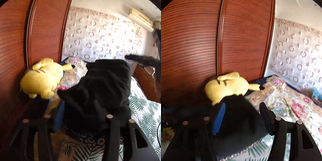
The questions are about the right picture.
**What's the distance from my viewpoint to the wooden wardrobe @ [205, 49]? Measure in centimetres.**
It's 58 centimetres away.

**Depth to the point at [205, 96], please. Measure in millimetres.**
The depth is 804 millimetres.

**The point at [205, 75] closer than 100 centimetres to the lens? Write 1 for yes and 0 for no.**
1

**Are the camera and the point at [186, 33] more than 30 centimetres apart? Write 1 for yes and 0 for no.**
1

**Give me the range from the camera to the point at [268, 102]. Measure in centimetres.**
It's 79 centimetres away.

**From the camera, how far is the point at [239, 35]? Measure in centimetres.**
Its depth is about 71 centimetres.

